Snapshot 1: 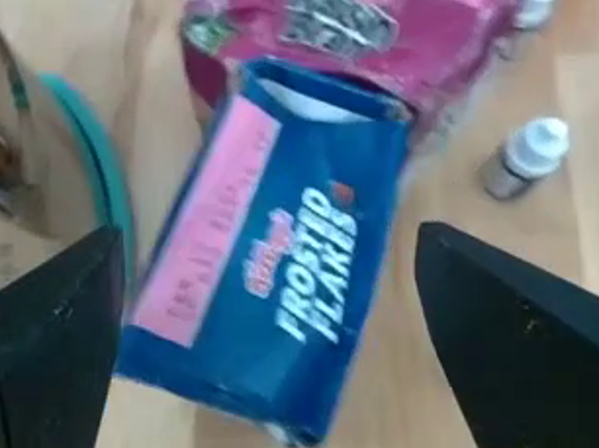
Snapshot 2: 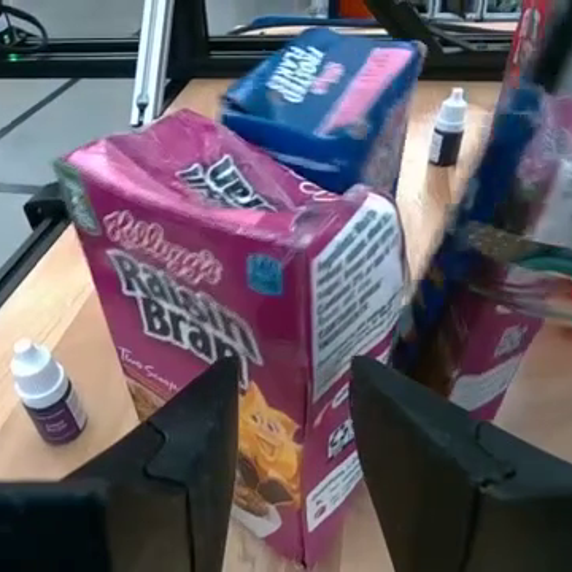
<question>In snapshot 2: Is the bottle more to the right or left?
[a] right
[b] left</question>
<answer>[b]</answer>
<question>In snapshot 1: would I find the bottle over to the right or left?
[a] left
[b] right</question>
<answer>[b]</answer>
